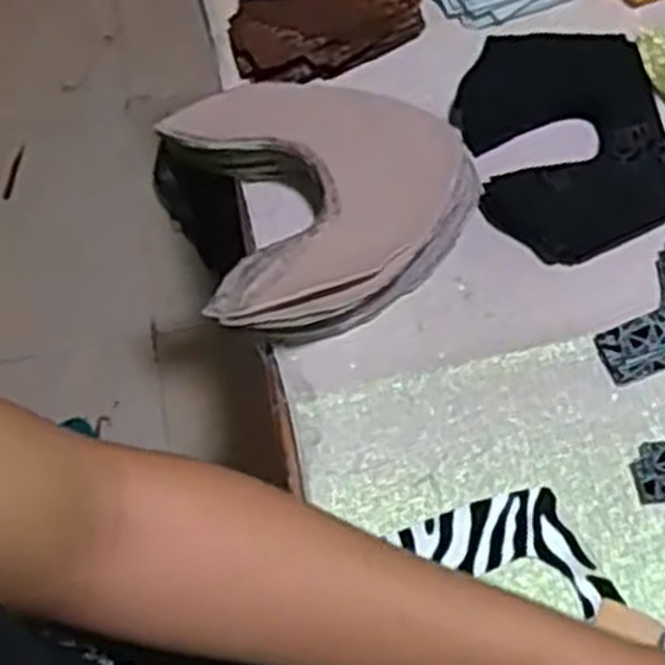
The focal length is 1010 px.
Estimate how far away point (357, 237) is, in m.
0.593
